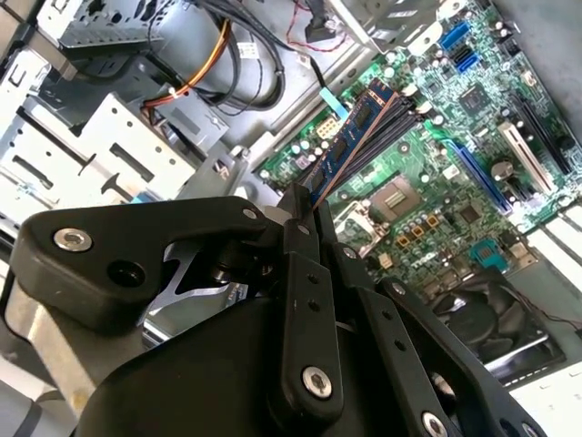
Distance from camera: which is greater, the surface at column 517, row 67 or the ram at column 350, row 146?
surface at column 517, row 67
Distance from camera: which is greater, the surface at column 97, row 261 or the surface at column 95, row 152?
surface at column 95, row 152
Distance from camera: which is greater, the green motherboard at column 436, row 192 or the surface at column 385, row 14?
green motherboard at column 436, row 192
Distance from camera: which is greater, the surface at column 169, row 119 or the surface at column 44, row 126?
surface at column 169, row 119
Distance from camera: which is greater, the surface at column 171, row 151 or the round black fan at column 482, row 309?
round black fan at column 482, row 309
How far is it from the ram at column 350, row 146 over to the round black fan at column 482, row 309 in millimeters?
256
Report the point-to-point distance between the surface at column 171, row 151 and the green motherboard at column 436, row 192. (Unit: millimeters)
268
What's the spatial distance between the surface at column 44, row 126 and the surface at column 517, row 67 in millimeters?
360
